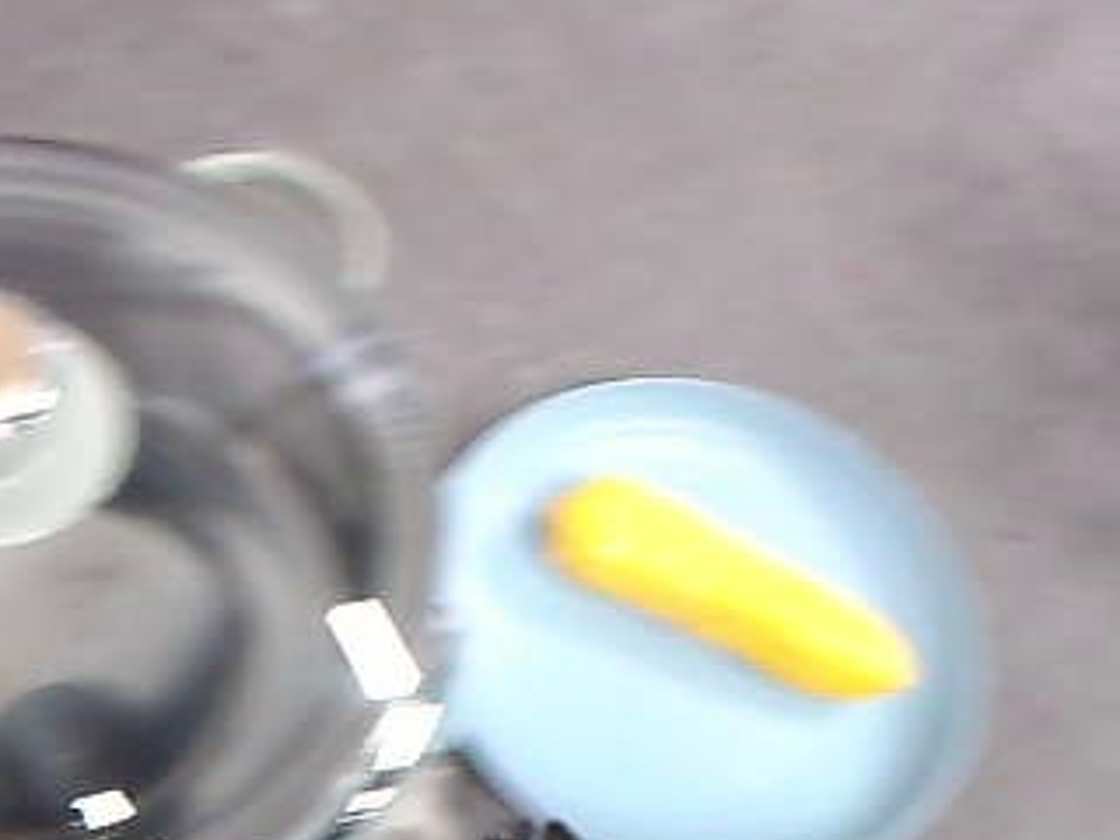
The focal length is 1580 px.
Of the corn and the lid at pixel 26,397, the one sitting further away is the corn.
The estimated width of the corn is 0.038 m.
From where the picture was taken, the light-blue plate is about 0.545 m away.
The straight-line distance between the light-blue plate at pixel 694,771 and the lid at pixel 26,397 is 0.274 m.
